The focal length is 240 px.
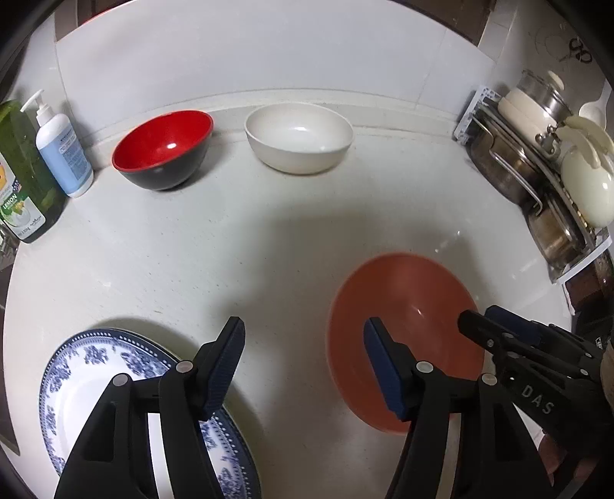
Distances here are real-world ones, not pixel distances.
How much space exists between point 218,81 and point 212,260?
0.804 feet

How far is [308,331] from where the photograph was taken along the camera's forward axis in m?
0.18

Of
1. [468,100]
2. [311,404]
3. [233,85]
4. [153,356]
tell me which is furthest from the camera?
[468,100]

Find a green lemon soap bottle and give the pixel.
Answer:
[19, 173]

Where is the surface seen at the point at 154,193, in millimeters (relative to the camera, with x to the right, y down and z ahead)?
(-177, -79, 230)

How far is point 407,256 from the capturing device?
16.2 centimetres

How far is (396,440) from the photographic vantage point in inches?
5.48

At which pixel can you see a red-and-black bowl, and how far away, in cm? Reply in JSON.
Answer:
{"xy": [163, 150], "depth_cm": 23.3}

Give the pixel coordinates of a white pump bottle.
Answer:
[63,154]

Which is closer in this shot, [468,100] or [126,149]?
[126,149]

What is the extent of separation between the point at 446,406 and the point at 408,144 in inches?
16.39

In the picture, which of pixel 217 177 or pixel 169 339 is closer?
pixel 169 339

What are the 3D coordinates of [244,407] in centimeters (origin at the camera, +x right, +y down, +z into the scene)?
(-4.4, 10.7, 14.4)

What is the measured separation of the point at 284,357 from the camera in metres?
0.17

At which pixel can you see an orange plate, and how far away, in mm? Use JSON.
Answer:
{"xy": [403, 326], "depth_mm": 171}

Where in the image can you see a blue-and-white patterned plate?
(88, 369)

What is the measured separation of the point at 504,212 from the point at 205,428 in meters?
0.52

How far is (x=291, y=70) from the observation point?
0.25 m

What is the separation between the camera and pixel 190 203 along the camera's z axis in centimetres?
22.8

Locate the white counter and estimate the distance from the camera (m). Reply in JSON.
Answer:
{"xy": [269, 246], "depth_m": 0.213}

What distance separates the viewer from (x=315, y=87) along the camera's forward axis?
284mm

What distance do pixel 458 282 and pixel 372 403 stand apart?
11.1 centimetres

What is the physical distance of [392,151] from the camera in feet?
1.07
